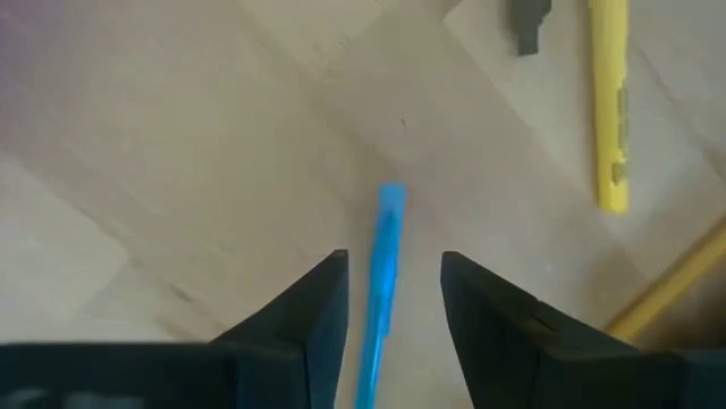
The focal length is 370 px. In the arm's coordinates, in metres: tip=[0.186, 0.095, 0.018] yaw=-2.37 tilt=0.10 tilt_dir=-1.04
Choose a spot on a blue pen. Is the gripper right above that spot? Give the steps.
Blue pen: at (386, 267)
Where the gripper would land: (388, 233)
Error right in the image: about -0.001 m
Error up in the image: about -0.013 m
Image right, in the arm's axes = (cos(yaw), sin(yaw)) = (cos(-2.37), sin(-2.37)) = (-0.717, -0.697)
Image up, in the arm's axes = (-sin(yaw), cos(yaw)) = (0.697, -0.717)
Move = error right * image right + error up * image up = -0.001 * (-0.717, -0.697) + (-0.013) * (0.697, -0.717) = (-0.008, 0.010) m
Goal = tip + move = (0.186, 0.095) + (-0.008, 0.010) = (0.178, 0.105) m
Distance to move = sqrt((-0.008)^2 + 0.010^2) = 0.013 m
Lined up (within 0.02 m)? 0.013 < 0.02, so yes
